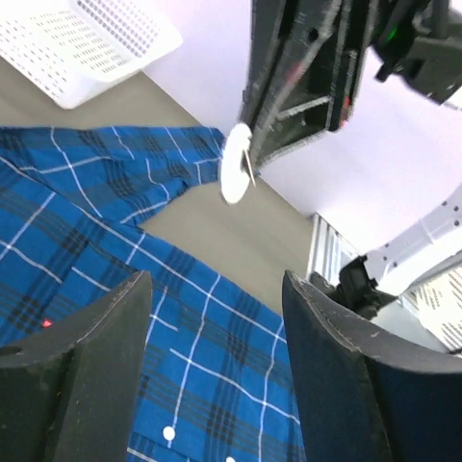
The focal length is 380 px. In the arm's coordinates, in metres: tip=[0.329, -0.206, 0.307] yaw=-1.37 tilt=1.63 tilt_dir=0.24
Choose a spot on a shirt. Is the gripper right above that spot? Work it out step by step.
Shirt: pixel (19, 220)
Going straight down, the gripper lands at: (33, 443)
Error right in the image ≈ -0.089 m
Error up in the image ≈ 0.210 m
Image right, in the arm's axes = (cos(yaw), sin(yaw)) = (cos(-1.37), sin(-1.37)) = (0.199, -0.980)
Image up, in the arm's axes = (-sin(yaw), cos(yaw)) = (0.980, 0.199)
Move = error right * image right + error up * image up = -0.089 * (0.199, -0.980) + 0.210 * (0.980, 0.199) = (0.188, 0.129) m
Goal = tip + move = (0.329, -0.206) + (0.188, 0.129) = (0.517, -0.077) m
Length of the move = sqrt(0.188^2 + 0.129^2) = 0.228 m
Lined up (within 0.02 m)? 0.228 >= 0.02, so no
